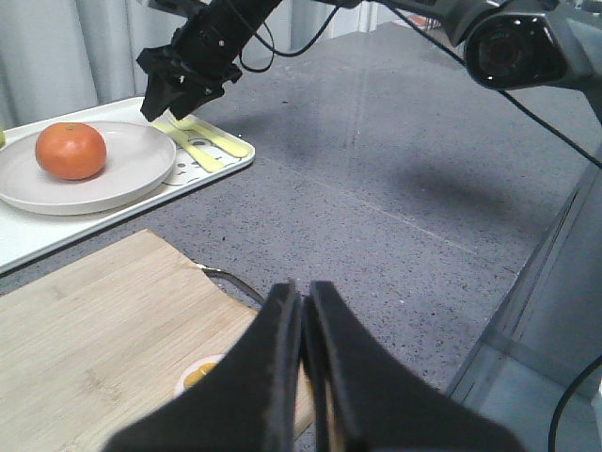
foreground pick, the wooden cutting board @ (85,339) vs the plate @ (142,165): The wooden cutting board.
the orange @ (71,151) camera range: 49cm.
additional distance pixel (454,325) beyond pixel (411,406): 32cm.
farther target (pixel (318,86), pixel (8,56)): Pixel (318,86).
Distance (the wooden cutting board @ (85,339), the orange @ (71,151)): 24cm.
